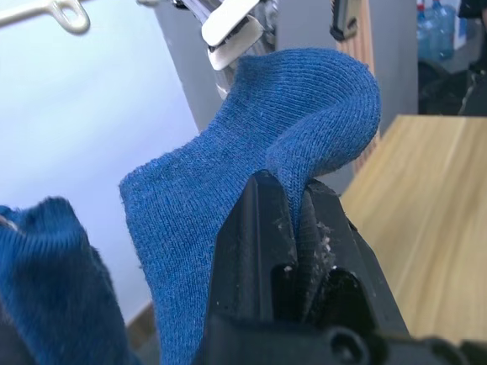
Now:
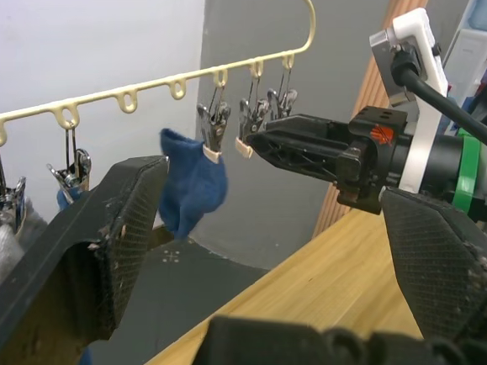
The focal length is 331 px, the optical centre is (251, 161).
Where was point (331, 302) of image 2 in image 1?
[395, 252]
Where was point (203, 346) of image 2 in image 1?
on the gripper
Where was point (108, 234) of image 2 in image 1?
on the gripper
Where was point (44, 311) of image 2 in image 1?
on the gripper
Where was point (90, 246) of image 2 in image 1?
on the gripper
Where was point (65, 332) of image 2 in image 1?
on the gripper
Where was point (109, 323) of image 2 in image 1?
on the gripper
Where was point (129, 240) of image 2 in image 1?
on the gripper
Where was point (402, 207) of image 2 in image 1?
on the gripper
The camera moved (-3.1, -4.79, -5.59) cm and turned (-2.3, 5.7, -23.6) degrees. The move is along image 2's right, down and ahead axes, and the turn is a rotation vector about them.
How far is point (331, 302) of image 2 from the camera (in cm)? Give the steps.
Match in image 1: (395, 252)
Lens distortion: small
Without the rotation = (395, 252) rotated by (2.3, -5.7, 23.6) degrees = (314, 277)
Disparity in y = 277 - 302 = -25 px
Pixels from centre = 277 - 161 = 116 px
Depth = (focal length × move down - pixels from centre × move ahead) / disparity = (331 × (-4.79) - 116 × (-5.59)) / (-25) = (-1585.49 - (-648.44)) / (-25) = -937.05 / (-25) = 37.5 cm
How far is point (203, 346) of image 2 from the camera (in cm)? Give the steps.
Match in image 1: it moves with the camera, so can't triangulate
Estimated depth ≈ 4.7 cm
